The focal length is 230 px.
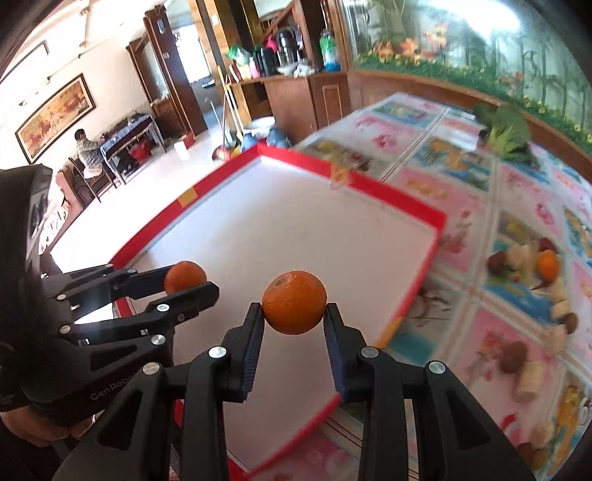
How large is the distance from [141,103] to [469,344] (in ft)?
17.09

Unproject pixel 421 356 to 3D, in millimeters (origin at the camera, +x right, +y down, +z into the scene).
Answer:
(89, 75, 129)

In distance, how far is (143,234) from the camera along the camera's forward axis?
22.9 cm

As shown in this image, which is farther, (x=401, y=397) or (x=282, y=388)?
(x=282, y=388)

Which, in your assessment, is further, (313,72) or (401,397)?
(313,72)

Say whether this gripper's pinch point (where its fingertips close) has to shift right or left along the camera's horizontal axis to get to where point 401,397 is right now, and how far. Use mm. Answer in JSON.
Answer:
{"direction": "right", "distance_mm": 30}

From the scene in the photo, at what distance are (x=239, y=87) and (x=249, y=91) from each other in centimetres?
10.5

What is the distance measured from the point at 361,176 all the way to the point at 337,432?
0.725 ft

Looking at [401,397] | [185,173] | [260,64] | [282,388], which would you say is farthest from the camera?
[185,173]

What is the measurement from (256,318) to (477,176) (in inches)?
13.25

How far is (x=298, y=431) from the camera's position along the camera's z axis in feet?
0.36

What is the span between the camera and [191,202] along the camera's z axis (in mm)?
261

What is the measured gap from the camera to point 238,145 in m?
2.06

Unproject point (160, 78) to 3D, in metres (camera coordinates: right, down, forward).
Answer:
(-2.247, -2.900, 2.518)

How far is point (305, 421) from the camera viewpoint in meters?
0.11

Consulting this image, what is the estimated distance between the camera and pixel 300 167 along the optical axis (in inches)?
10.51

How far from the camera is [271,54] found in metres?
1.15

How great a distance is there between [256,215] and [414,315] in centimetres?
17.7

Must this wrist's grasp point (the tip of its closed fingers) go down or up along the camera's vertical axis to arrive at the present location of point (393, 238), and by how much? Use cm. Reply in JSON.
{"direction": "up", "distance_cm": 4.7}

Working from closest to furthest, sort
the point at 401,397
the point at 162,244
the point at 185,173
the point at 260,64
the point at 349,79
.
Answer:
the point at 401,397 → the point at 162,244 → the point at 349,79 → the point at 260,64 → the point at 185,173

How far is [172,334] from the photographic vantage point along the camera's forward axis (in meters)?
0.10

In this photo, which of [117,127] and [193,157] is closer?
[193,157]

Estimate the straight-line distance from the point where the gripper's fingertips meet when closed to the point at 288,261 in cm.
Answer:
7.0

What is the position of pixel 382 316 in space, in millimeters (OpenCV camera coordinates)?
(64, 48, 151)

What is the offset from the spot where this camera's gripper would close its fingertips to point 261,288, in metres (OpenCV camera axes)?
(-0.027, -0.006, 0.053)

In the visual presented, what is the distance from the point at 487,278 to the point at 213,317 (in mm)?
242

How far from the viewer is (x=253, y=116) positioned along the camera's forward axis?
1.79m
